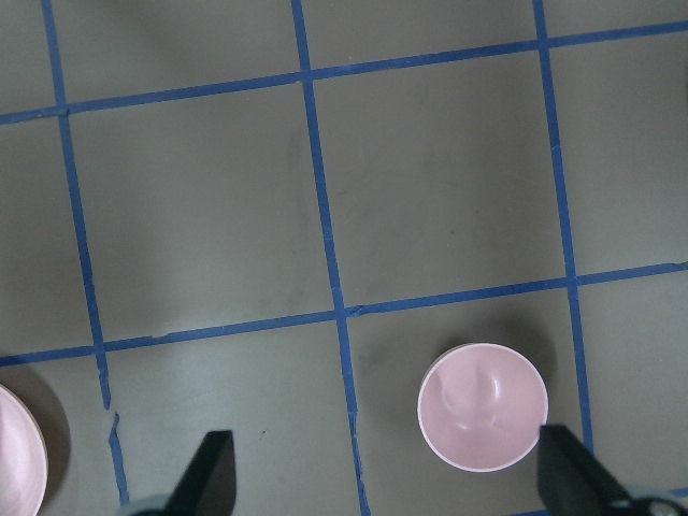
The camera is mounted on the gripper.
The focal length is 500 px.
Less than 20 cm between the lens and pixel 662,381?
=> no
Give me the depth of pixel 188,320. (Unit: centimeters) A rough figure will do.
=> 50 cm
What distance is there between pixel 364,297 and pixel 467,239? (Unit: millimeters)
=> 117 mm
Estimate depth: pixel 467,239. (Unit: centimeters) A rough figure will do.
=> 50 cm
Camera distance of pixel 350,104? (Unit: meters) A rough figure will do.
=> 0.49 m
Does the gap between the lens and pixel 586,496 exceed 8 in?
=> no
